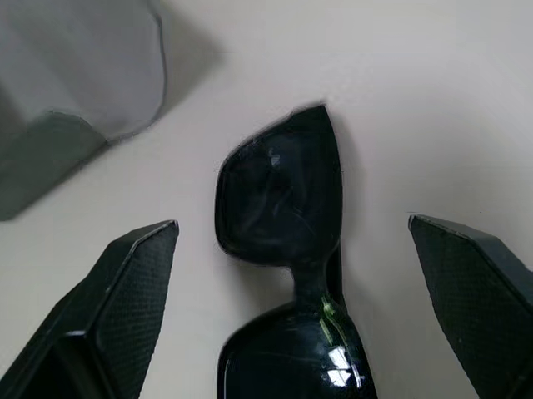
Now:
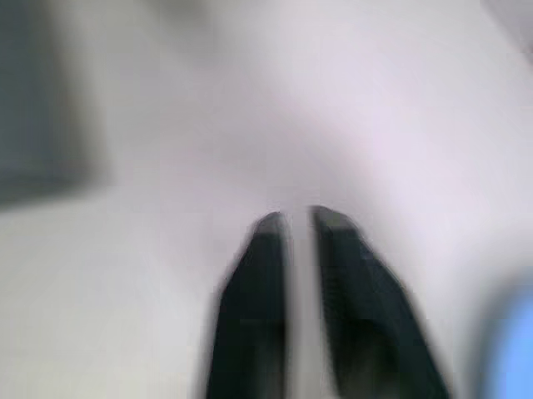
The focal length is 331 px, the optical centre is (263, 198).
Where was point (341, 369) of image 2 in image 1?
on the gripper
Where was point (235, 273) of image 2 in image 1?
on the gripper
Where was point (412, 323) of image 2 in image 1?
on the gripper
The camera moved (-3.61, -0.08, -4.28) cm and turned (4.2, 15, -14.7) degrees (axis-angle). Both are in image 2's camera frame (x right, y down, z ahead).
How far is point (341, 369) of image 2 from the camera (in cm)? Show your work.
Match in image 1: it moves with the camera, so can't triangulate
Depth by eye: about 6.7 cm
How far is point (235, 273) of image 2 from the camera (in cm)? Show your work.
Match in image 1: it moves with the camera, so can't triangulate
Depth by eye: about 6.7 cm
